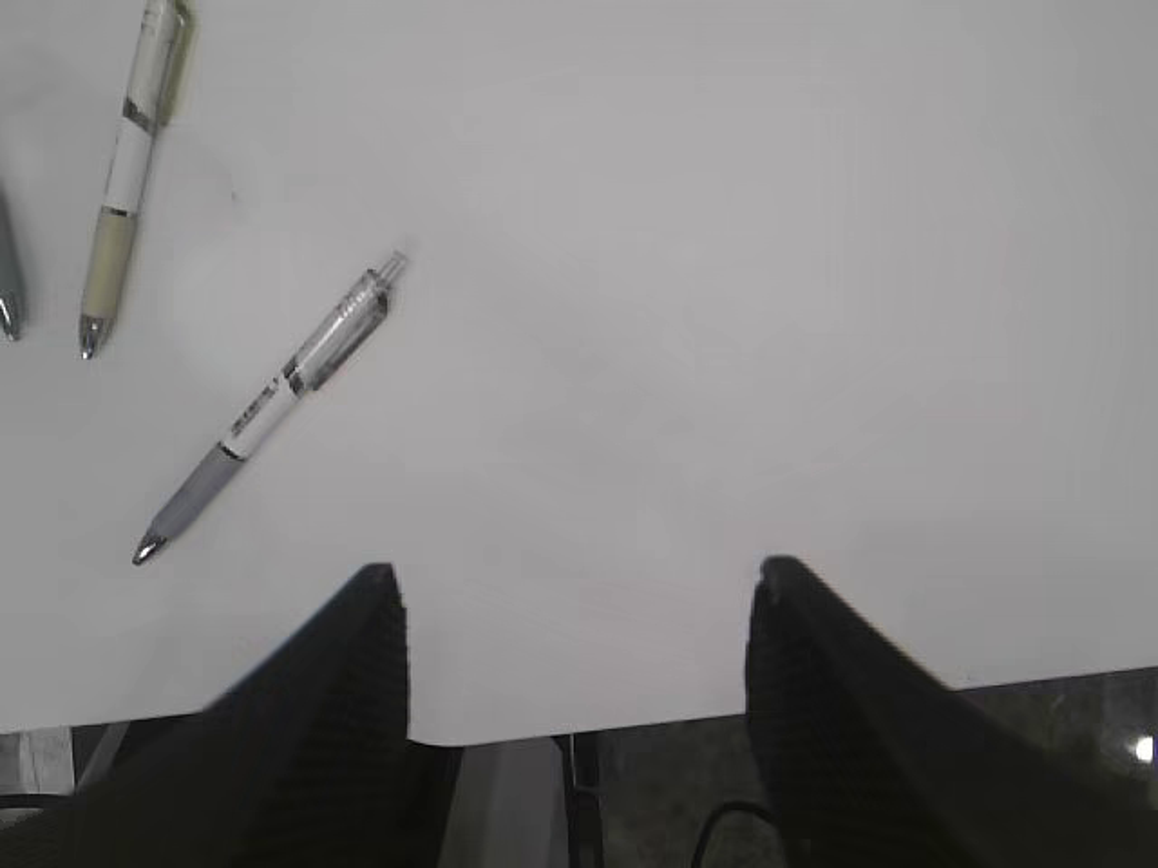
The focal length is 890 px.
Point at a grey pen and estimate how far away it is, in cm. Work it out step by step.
Location: (272, 407)
Endpoints: (139, 564), (407, 258)
Size in the image = √((407 - 139)² + (564 - 258)²) = 407 px
Real size ≈ 15.0 cm
Distance = focal length · real size / size in the image = 890 · 15.0 / 407 = 32.8 cm
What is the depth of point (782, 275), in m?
0.339
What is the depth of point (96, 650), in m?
0.338
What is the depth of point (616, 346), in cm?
33.9
